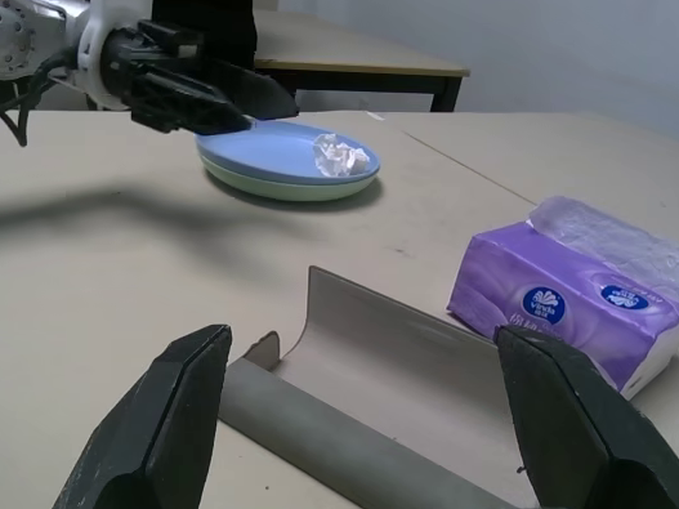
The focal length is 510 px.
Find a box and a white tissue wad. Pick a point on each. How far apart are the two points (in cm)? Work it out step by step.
Box: at (573, 307), depth ≈ 28.0 cm
White tissue wad: at (342, 153), depth ≈ 49.4 cm
Difference in the image plane ≈ 18.6 cm
Depth difference = 49.4 − 28.0 = 21.4 cm
Distance = √(difference in the image plane² + depth difference²) = √(18.6² + 21.4²) = 28.4 cm
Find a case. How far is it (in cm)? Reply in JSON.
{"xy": [354, 378], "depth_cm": 28.7}
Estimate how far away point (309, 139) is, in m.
0.604
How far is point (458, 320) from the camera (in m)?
0.350
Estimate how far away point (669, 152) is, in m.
0.895
